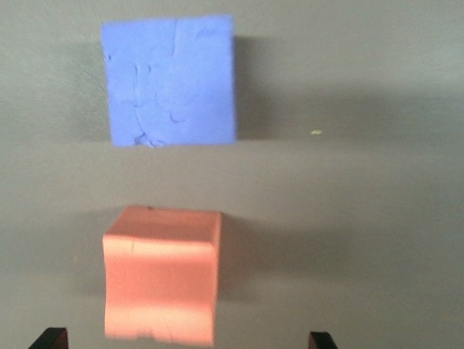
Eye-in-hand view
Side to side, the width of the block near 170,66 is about 0.06 m.
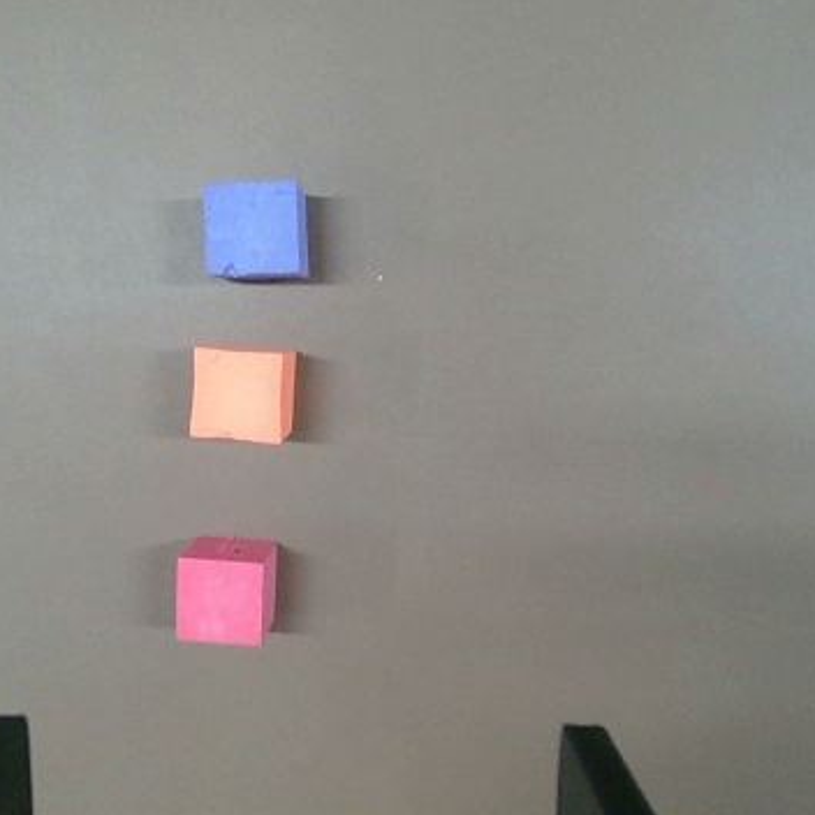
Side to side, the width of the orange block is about 0.07 m.
